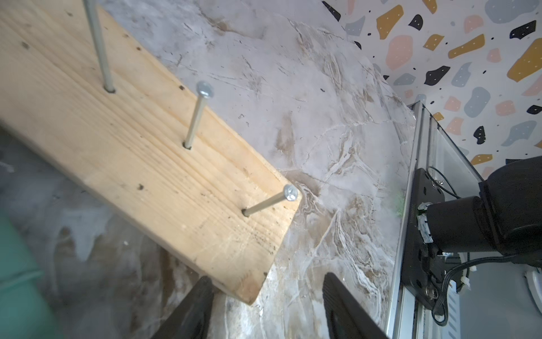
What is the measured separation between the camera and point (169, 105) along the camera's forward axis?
0.116 metres

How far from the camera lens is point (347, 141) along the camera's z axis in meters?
0.261

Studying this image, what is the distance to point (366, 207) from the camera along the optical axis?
0.771 feet

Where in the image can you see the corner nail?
(268, 202)

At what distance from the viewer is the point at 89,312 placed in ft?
0.329

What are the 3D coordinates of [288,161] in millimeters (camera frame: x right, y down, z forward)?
(22, -14, 199)

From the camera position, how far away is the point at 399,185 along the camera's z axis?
28.7 cm

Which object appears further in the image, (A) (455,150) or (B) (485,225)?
(A) (455,150)

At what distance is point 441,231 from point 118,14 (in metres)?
0.405

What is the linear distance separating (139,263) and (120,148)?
66 mm

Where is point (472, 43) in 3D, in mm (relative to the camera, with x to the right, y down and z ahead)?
(373, -227, 346)

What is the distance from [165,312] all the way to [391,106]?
0.440 metres

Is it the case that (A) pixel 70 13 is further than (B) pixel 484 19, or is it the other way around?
(B) pixel 484 19

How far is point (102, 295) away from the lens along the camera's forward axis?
10.5cm

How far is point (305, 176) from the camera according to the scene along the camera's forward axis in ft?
0.669

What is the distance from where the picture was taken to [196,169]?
112 millimetres

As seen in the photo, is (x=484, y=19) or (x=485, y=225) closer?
(x=485, y=225)

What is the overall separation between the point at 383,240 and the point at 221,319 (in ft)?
0.658
